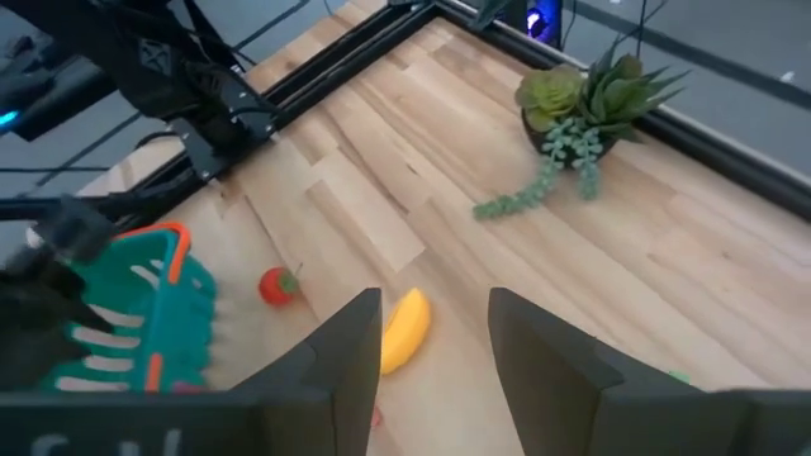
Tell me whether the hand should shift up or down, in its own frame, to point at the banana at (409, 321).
down
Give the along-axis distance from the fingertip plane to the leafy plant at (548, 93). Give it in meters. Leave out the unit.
0.314
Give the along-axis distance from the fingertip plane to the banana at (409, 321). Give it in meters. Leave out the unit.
0.220
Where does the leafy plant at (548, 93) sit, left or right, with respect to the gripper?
right
